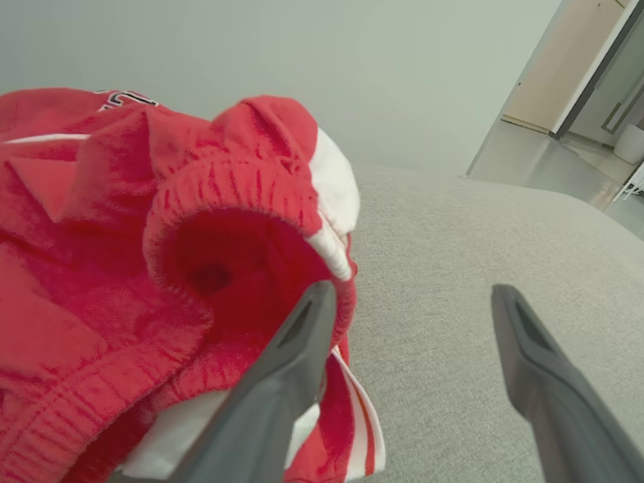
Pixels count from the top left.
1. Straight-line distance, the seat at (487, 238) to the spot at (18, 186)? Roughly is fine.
That's roughly 17 in.
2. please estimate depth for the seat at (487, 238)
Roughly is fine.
The depth is 18 in.
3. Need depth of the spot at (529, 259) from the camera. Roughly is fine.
18 in or so.
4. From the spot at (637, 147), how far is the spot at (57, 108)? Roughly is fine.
roughly 206 in
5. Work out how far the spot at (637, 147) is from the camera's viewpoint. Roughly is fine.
Maybe 155 in.
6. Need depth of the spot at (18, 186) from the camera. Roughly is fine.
Somewhere near 6 in.
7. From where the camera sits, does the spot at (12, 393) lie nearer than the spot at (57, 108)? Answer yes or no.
Yes
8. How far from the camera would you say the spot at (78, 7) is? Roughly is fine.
The camera is 22 in from the spot at (78, 7).
